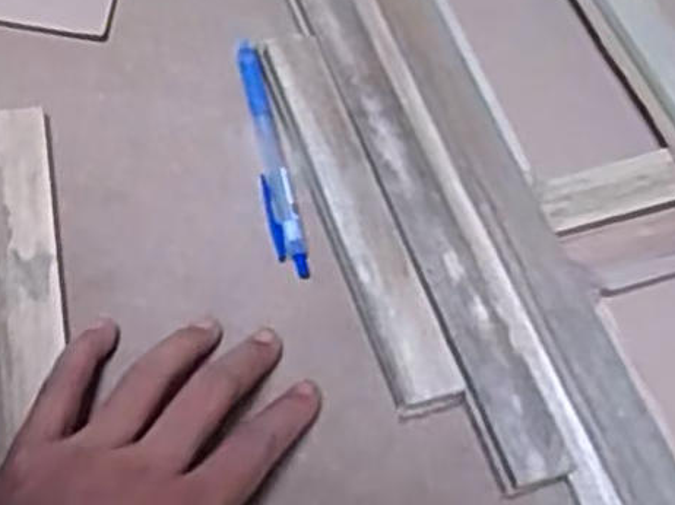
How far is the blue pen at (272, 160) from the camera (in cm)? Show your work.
Edge pixels: (243, 41), (296, 274)
Physical size parallel to the image plane ≈ 11.9 cm
Apparent size = √((296 − 243)² + (274 − 41)²) = 239 px
Focal length ≈ 1010 px
Depth = focal length × physical size / apparent size = 1010 × 11.9 / 239 = 50.3 cm
